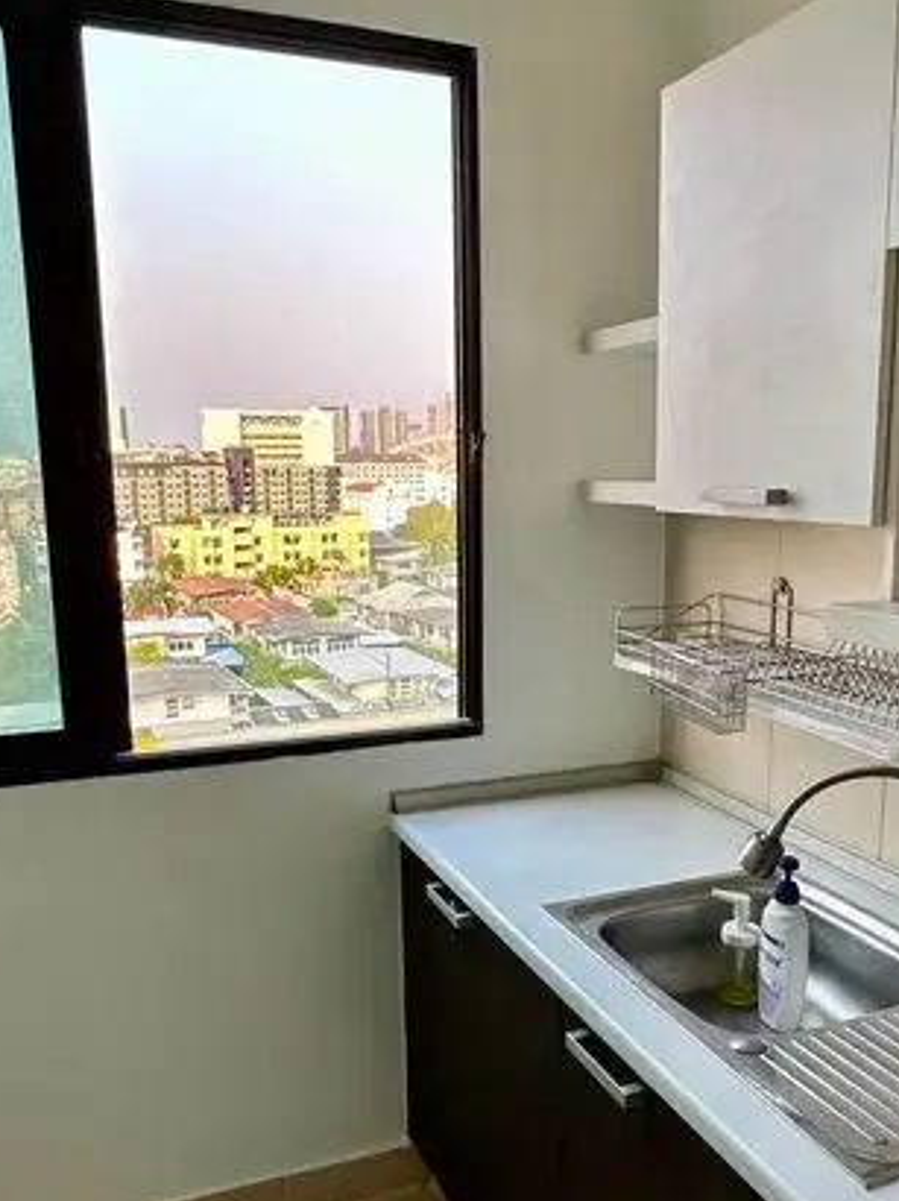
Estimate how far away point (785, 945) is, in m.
1.61
